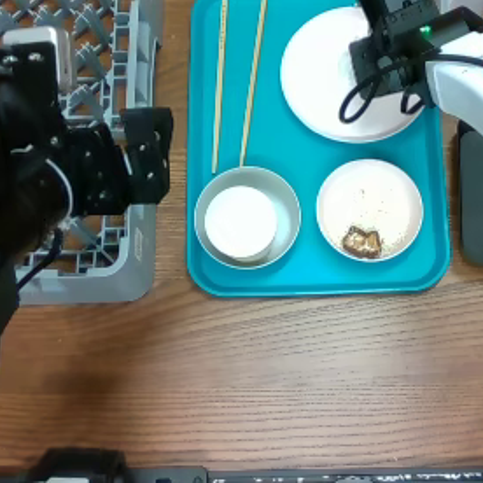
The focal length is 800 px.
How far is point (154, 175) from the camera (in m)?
0.550
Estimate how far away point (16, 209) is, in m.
0.478
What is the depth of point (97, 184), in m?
0.541
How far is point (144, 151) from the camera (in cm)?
54.3
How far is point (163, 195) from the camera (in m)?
0.555
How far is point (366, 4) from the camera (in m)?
0.770
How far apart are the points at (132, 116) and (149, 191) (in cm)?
5.5
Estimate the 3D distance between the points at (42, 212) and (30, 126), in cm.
8.1
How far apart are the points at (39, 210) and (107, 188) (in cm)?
5.7
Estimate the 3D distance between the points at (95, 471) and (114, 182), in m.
0.290
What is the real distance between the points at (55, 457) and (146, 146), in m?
0.330
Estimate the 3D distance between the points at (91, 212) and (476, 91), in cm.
30.2
